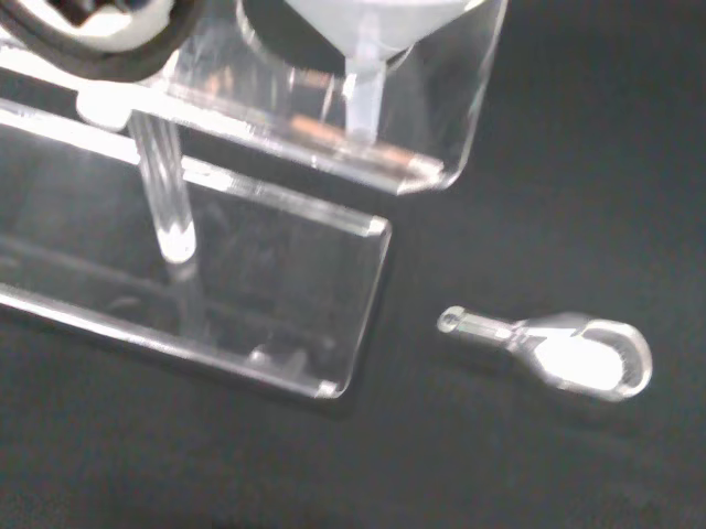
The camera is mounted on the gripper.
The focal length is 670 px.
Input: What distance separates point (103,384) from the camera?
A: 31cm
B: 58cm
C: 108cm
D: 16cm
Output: A: 31cm
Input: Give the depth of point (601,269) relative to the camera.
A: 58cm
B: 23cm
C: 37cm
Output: C: 37cm
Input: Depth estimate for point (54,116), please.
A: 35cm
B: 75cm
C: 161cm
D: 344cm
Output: A: 35cm
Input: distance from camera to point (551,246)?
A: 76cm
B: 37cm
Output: B: 37cm
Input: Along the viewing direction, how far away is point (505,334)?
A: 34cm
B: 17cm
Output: A: 34cm
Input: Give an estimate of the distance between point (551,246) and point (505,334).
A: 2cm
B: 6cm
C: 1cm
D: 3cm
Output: B: 6cm
